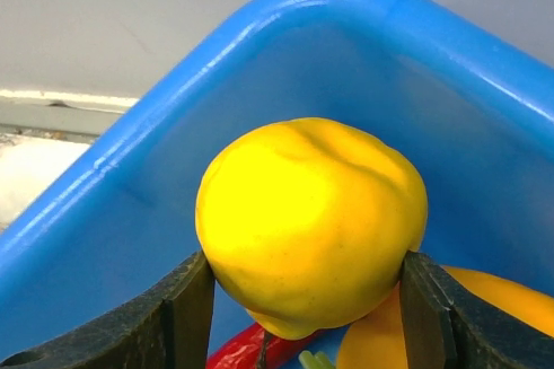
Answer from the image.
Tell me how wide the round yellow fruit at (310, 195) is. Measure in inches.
Around 2.4 in.

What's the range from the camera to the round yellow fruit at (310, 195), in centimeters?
Around 12.4 cm.

